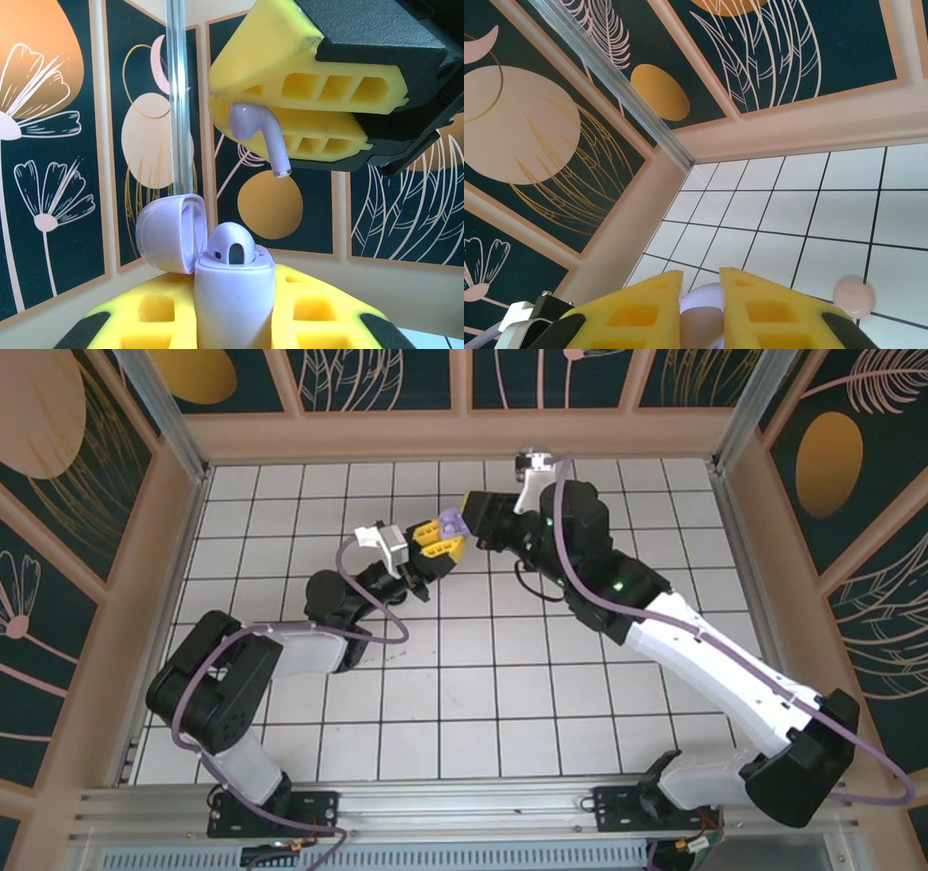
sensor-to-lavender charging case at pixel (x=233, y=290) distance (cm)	6.3
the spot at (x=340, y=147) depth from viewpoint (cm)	12.1
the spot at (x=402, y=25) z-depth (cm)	8.3
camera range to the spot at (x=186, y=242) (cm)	7.4
